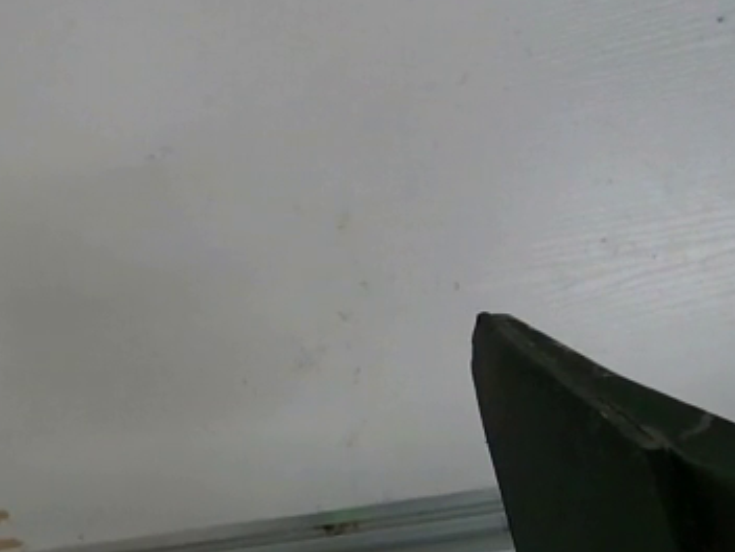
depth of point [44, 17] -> About 356mm.
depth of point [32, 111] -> About 371mm.
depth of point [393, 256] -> About 401mm.
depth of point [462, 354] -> About 420mm.
